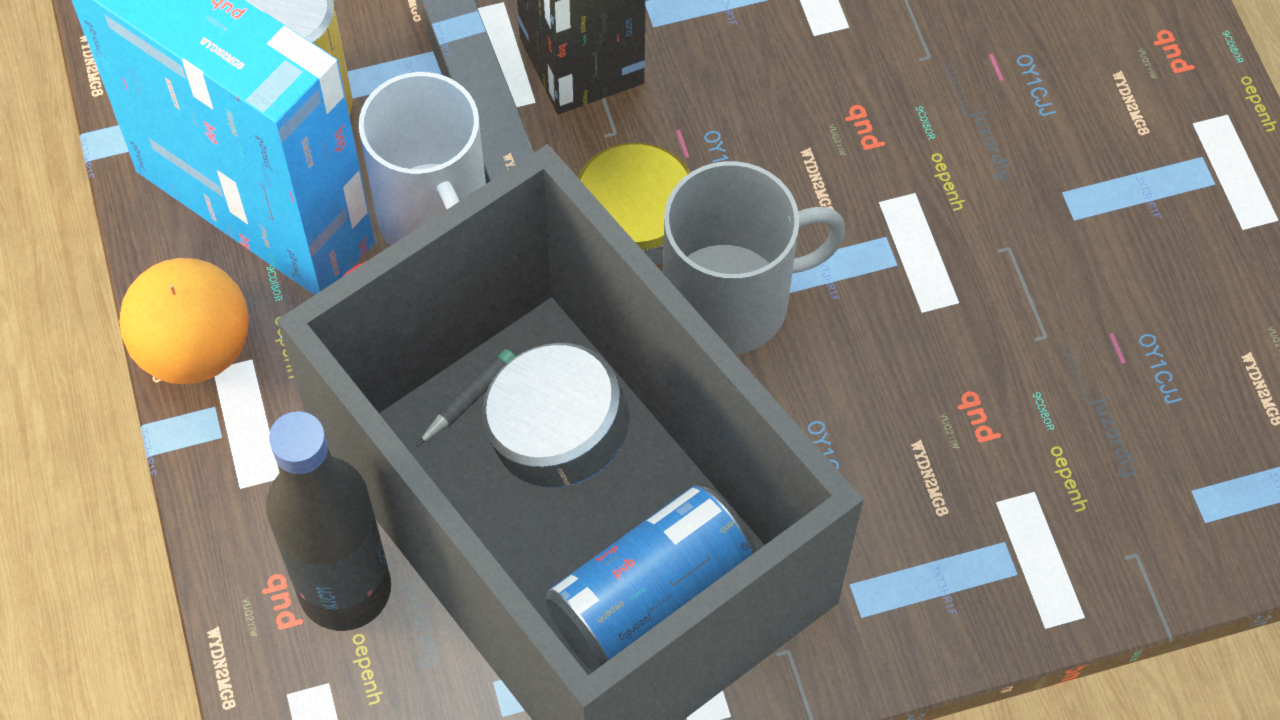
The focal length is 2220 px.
Q1. What distance separates the can near [648, 575] from the camera? Tell me briefly.
A1. Somewhere near 4.4 ft.

Q2. How far off is the marker near [467, 396] from whoever took this picture? Tell me briefly.
A2. 4.8 ft or so.

Q3. What distance separates the marker near [467, 396] from the can near [648, 575]? Answer in a sentence.
A3. That's roughly 0.6 ft.

Q4. Between the bottle near [325, 528] and point [1261, 352], which is at greater depth? Answer in a sentence.
A4. Point [1261, 352] is the more distant one.

Q5. Please report the distance between the lens and point [148, 22]. Tell me briefly.
A5. 4.4 ft.

Q6. What's the range from the camera to point [523, 12]? Tell me briefly.
A6. 5.1 ft, roughly.

